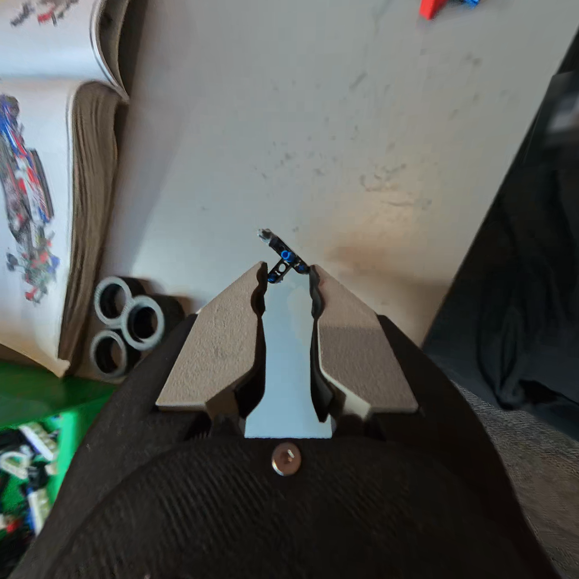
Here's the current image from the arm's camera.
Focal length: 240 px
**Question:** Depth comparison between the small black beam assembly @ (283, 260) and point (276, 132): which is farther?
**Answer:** point (276, 132)

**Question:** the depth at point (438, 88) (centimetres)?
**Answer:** 15.0 centimetres

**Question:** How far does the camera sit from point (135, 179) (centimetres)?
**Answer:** 21.8 centimetres

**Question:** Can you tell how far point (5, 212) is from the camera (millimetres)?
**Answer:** 240 millimetres

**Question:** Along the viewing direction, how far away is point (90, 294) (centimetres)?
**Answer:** 22.7 centimetres

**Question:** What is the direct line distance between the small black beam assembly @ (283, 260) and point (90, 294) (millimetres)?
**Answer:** 201 millimetres

